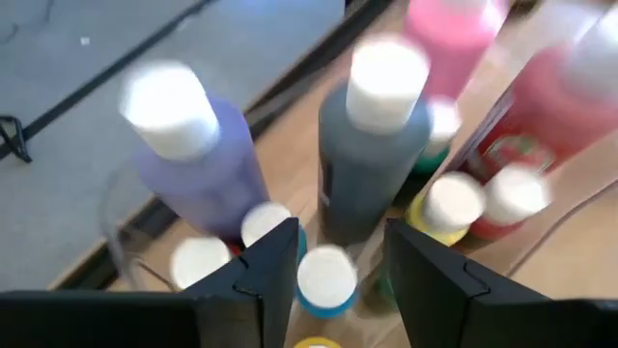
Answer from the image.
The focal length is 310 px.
the spot at pixel (400, 50) to the blue bottle at (324, 280) dist: 0.10 metres
depth to the blue bottle at (324, 280): 0.14 metres
depth to the spot at pixel (570, 67): 0.14 metres
the spot at pixel (427, 106)/the spot at pixel (79, 92) farther from lens: the spot at pixel (79, 92)
distance the spot at pixel (570, 67) to the spot at pixel (563, 87): 0.01 metres
viewer distance to the spot at pixel (228, 122): 0.13 metres
